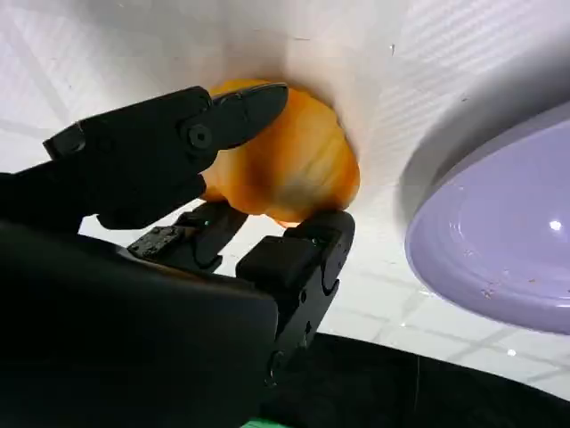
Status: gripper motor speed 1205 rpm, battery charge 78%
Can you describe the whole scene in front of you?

My black gripper fingers are closed around a rounded, golden-orange item that looks like a bread roll, on a shiny white surface. A glossy lilac dish sits to the right, partly out of view. Along the bottom there is a dark area with a small bit of bright green at the edge.

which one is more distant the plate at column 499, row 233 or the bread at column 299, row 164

The plate.

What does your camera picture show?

It shows a black robotic gripper around a golden-orange, bread-like item on a white surface, next to a lilac dish.

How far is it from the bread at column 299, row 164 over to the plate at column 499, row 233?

About 0.132 meters.

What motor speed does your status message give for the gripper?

The gripper motor speed is given as 1205 rpm.

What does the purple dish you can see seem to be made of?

Glossy plastic, or possibly glazed ceramic

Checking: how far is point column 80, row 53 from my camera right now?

About 0.171 meters.

